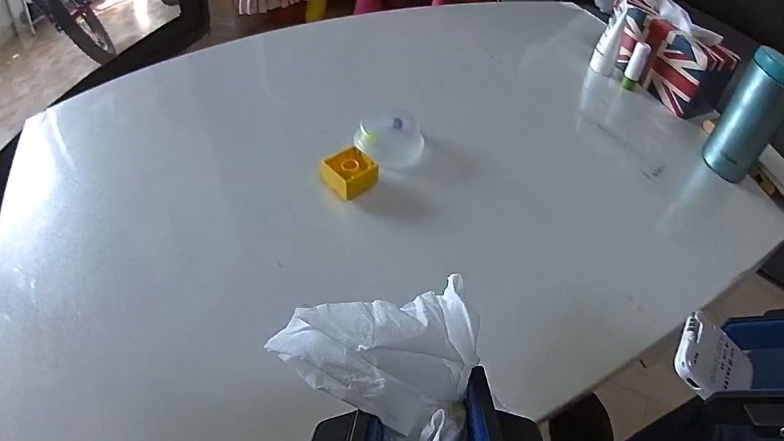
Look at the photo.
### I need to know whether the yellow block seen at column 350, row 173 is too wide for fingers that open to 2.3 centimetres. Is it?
yes

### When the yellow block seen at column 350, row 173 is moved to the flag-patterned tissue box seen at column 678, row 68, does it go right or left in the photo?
right

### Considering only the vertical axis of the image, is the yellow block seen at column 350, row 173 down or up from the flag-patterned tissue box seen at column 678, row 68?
down

